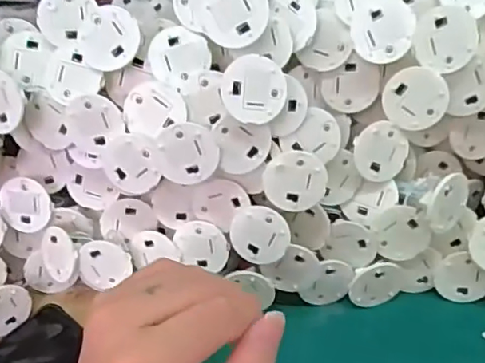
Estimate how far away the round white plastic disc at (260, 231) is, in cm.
36.1
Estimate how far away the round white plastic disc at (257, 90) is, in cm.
32.4
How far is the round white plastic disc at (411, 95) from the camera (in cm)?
35.0
